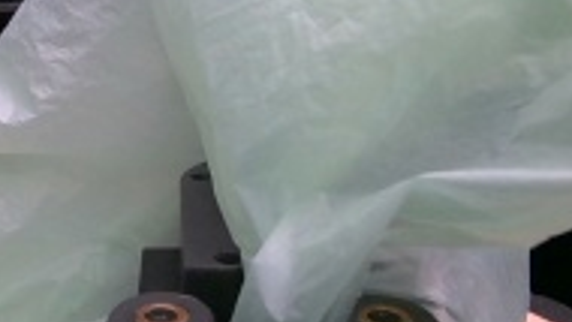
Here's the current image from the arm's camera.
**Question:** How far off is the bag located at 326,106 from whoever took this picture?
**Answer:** roughly 0.082 meters

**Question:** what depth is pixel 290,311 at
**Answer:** roughly 0.074 meters

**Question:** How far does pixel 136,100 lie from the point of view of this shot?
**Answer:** roughly 0.100 meters

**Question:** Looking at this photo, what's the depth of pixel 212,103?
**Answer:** roughly 0.086 meters

